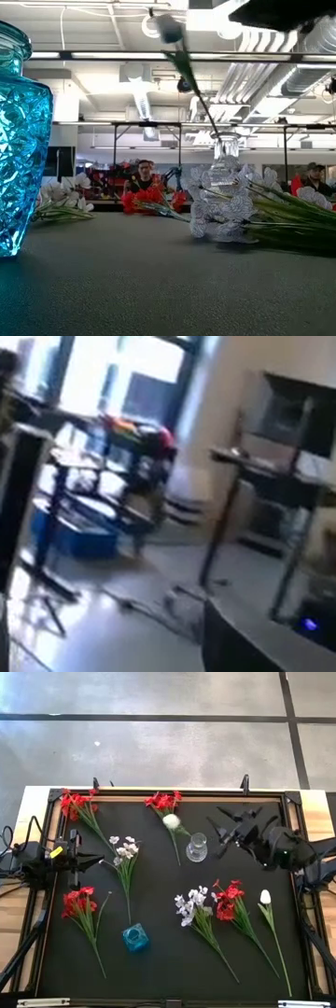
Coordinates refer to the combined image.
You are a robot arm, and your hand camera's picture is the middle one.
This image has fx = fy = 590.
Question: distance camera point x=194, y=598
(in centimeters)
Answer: Its depth is about 389.6 centimeters.

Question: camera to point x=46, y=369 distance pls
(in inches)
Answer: Close to 170.7 inches.

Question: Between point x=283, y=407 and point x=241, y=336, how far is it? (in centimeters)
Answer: Looks like 182.2 centimeters.

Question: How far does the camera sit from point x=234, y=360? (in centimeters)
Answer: It's about 513.2 centimeters away.

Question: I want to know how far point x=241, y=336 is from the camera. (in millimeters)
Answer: 5097 millimeters from the camera.

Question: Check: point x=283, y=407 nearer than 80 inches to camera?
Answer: No.

